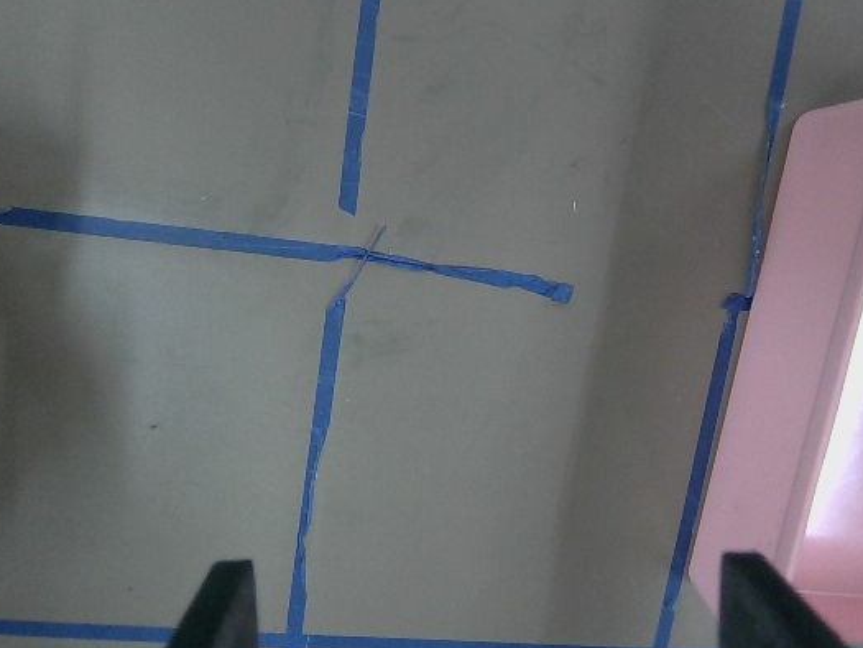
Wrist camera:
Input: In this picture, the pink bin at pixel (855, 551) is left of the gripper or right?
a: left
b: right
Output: b
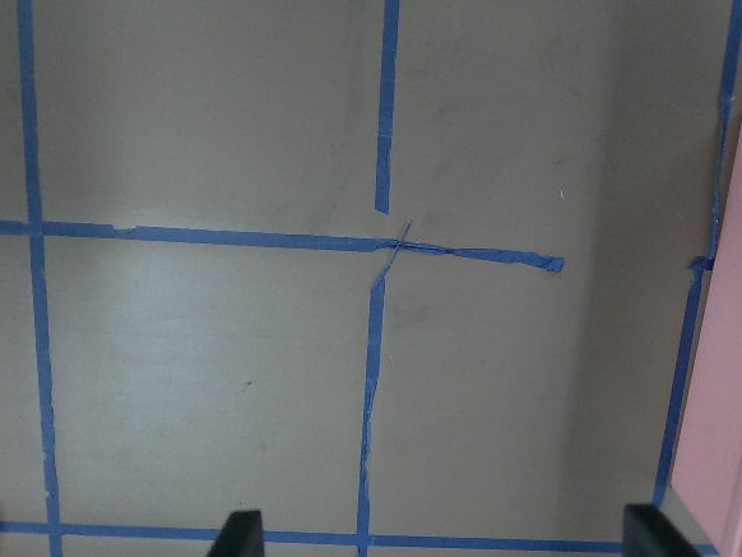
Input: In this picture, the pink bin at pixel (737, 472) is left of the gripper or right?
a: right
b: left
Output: a
